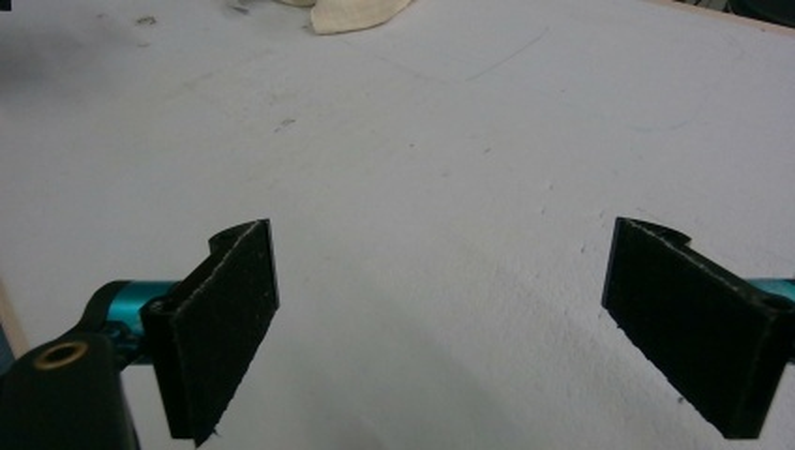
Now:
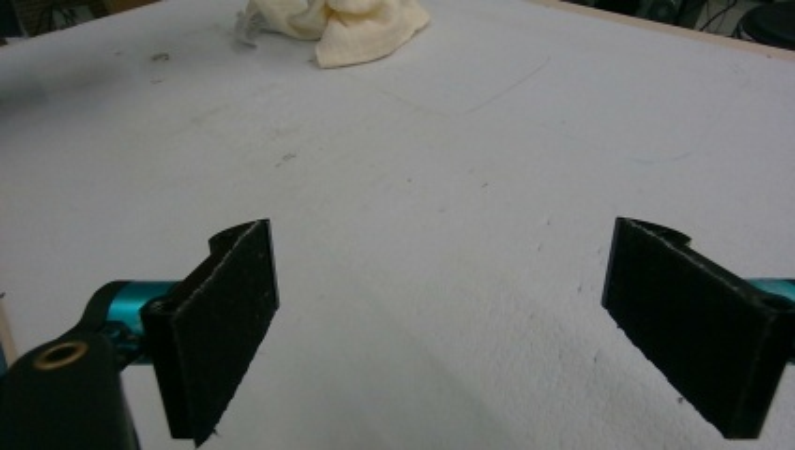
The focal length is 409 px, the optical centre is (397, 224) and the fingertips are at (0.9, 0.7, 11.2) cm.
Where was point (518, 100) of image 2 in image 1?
[518, 68]
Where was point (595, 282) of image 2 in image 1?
[598, 244]
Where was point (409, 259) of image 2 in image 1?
[414, 222]
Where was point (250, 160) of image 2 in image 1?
[247, 125]
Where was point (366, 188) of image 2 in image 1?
[368, 153]
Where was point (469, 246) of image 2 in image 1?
[473, 209]
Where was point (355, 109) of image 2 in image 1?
[353, 75]
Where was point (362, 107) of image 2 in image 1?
[361, 74]
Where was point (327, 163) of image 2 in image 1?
[327, 128]
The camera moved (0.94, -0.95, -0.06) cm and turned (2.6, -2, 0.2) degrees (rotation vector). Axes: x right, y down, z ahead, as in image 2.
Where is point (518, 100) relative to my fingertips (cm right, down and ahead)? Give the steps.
Match in image 1: (518, 68)
Lens distortion: small
Without the rotation = (518, 68) rotated by (-2.6, 2, -0.2) degrees = (531, 87)
Shift in x = 531 - 518 = 13 px
Pixels from centre = 531 - 397 = 134 px
Depth = (focal length × move right - pixels from centre × move ahead) / shift = (409 × 0.94 - 134 × (-0.06)) / 13 = (384.46 - (-8.04)) / 13 = 392.5 / 13 = 30.2 cm
Right of the camera = (x - centre x) × depth / focal length = (518 - 397) × 30.2 / 409 = 8.9 cm
Down from the camera = (y - centre y) × depth / focal length = (100 - 224) × 30.2 / 409 = -9.2 cm
Offset = (right, down, depth) - fingertips = (8.9, -9.2, 30.2) - (0.9, 0.7, 11.2) = (8.0, -9.9, 19.0) cm
Is that point where the fingertips would close? no
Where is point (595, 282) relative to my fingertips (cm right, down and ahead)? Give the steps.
Match in image 1: (598, 244)
Lens distortion: small
Without the rotation = (598, 244) rotated by (-2.6, 2, -0.2) degrees = (617, 262)
Shift in x = 617 - 595 = 22 px
Pixels from centre = 617 - 397 = 220 px
Depth = (focal length × move right - pixels from centre × move ahead) / shift = (409 × 0.94 - 220 × (-0.06)) / 22 = (384.46 - (-13.2)) / 22 = 397.66 / 22 = 18.1 cm
Right of the camera = (x - centre x) × depth / focal length = (595 - 397) × 18.1 / 409 = 8.8 cm
Down from the camera = (y - centre y) × depth / focal length = (282 - 224) × 18.1 / 409 = 2.6 cm
Offset = (right, down, depth) - fingertips = (8.8, 2.6, 18.1) - (0.9, 0.7, 11.2) = (7.9, 1.9, 6.9) cm
Is that point where the fingertips would close? no
